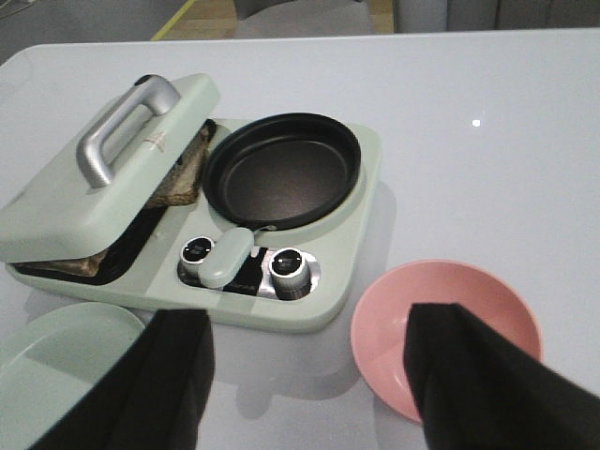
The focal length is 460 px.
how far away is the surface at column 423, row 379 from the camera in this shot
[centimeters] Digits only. 9.6
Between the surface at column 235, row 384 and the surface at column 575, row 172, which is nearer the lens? surface at column 235, row 384
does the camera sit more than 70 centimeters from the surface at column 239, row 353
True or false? false
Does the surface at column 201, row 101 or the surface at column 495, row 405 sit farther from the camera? surface at column 201, row 101
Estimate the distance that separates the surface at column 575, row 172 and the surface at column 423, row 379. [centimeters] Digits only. 49.4
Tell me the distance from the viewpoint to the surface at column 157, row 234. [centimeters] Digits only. 45.8
